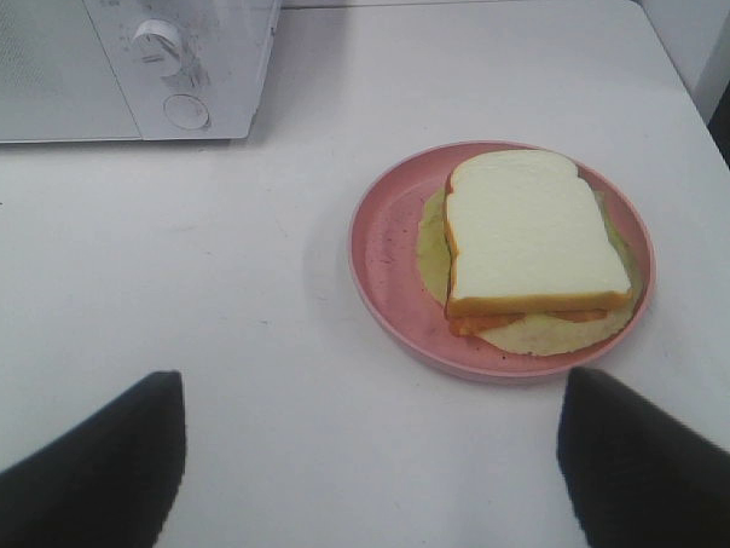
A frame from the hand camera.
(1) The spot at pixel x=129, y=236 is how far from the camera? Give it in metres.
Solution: Close to 0.476 m.
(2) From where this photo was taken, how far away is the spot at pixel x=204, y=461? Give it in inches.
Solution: I'd say 14.2 in.
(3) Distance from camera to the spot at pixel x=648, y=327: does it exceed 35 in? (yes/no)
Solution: No
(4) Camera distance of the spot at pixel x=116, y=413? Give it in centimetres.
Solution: Somewhere near 9.8 cm.
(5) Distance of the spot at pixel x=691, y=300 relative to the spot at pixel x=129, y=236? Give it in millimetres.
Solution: roughly 414 mm
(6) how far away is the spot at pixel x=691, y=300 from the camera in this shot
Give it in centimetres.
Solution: Close to 41.1 cm.
